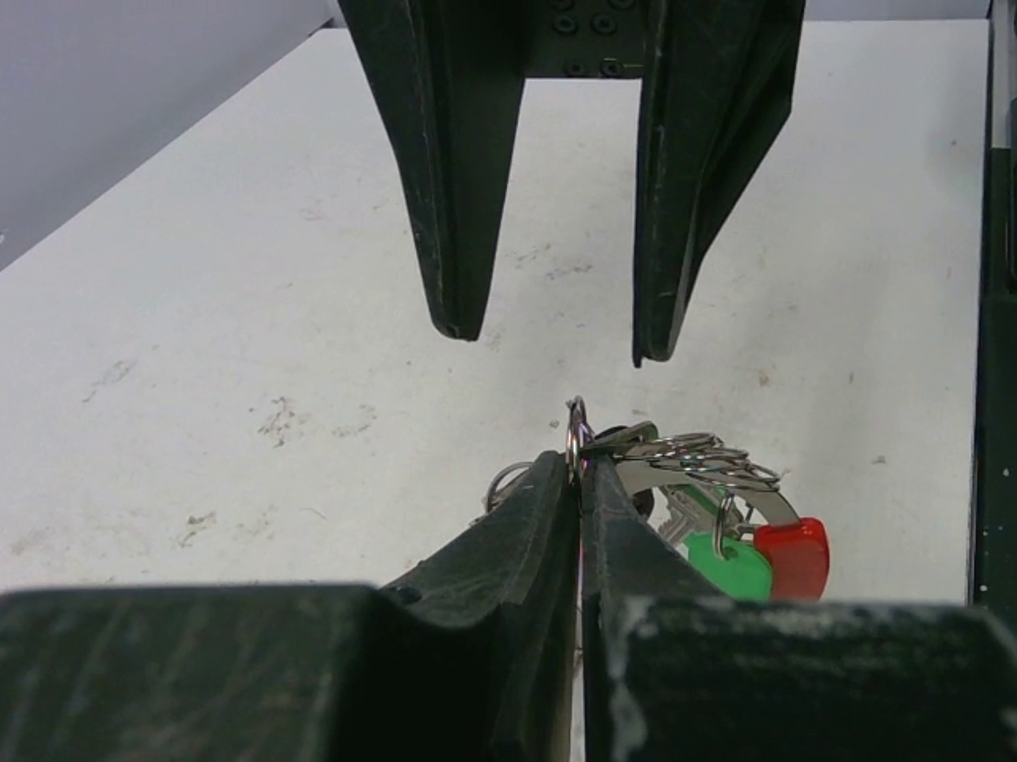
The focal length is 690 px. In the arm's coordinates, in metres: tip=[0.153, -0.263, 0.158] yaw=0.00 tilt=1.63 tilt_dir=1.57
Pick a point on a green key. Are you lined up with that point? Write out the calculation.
Green key: pixel (738, 572)
Where the gripper would land if lowered vertically: (644, 701)
Offset right in the picture ≈ 0.034 m
Offset up in the picture ≈ -0.009 m (measured in the arm's xy plane; from this camera angle, the point appears above the landing spot)
Picture right, in the arm's axes = (cos(yaw), sin(yaw)) = (cos(0.00), sin(0.00)) = (1.000, 0.000)
Picture up, in the arm's axes = (-sin(yaw), cos(yaw)) = (0.000, 1.000)
Move = offset right × picture right + offset up × picture up = 0.034 × (1.000, 0.000) + (-0.009) × (0.000, 1.000) = (0.034, -0.009) m
Target = tip + move = (0.153, -0.263) + (0.034, -0.009) = (0.187, -0.272) m
Distance to move = √(0.034² + (-0.009)²) = 0.035 m
Lined up (within 0.02 m)? 0.035 ≥ 0.02, so no
